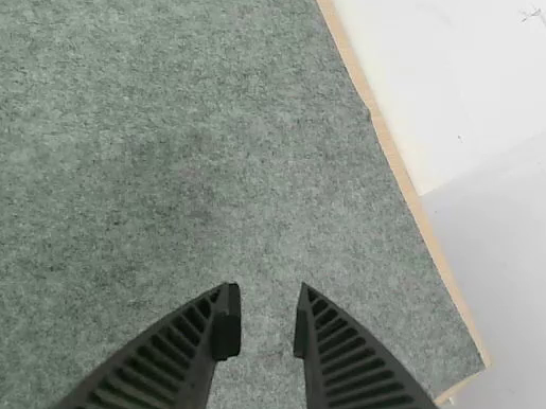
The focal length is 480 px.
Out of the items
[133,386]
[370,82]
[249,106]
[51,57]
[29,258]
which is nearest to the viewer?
[133,386]

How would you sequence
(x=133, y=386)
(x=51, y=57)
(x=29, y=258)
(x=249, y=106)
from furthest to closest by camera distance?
1. (x=249, y=106)
2. (x=51, y=57)
3. (x=29, y=258)
4. (x=133, y=386)

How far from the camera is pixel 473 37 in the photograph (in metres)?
0.463

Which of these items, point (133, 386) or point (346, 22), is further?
point (346, 22)

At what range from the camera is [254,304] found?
38.7 centimetres

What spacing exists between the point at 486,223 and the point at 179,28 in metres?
0.354

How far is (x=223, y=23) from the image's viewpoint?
0.478 meters

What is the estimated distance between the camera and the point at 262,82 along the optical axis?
0.475m

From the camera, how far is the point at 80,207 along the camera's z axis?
346 millimetres

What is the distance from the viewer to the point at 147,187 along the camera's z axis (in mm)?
376

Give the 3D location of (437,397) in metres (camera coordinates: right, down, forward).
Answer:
(0.154, 0.182, 0.445)

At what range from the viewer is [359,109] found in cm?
52.9

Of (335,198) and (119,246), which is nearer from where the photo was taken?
(119,246)

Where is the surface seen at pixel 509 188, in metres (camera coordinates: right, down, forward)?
(0.227, -0.016, 0.461)

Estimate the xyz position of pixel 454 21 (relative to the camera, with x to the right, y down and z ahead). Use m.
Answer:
(0.177, -0.178, 0.474)

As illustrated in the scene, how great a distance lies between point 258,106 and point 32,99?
0.194m

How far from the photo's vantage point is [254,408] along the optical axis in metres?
0.352

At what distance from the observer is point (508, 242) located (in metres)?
0.471

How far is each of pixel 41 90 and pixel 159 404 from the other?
0.339 m

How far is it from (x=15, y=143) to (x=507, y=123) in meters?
0.418

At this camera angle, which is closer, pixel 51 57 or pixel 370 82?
pixel 51 57

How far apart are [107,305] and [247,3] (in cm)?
34.0

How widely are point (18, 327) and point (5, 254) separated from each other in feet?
0.160
